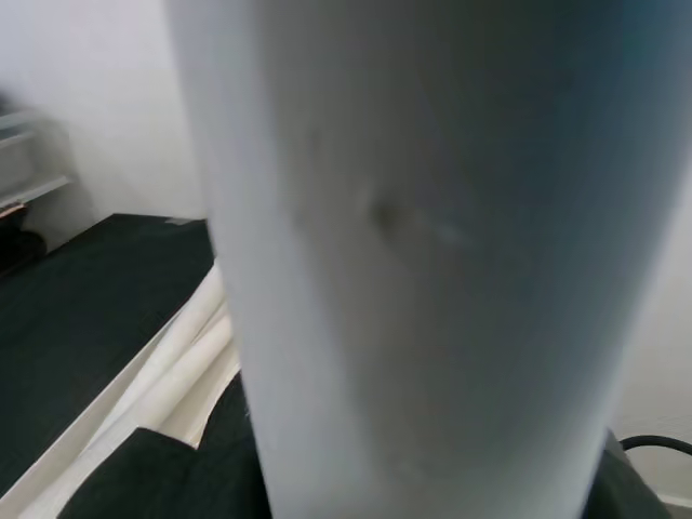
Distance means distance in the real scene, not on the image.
the spot at (421, 199)–the spot at (87, 225) distance: 100.9 cm
the spot at (65, 76)–the spot at (333, 278) distance: 92.4 cm
the spot at (437, 230)–the spot at (34, 147) distance: 94.6 cm
closer: the spot at (87, 225) or the spot at (638, 44): the spot at (638, 44)
the spot at (65, 76) z distance from camera: 75.8 cm
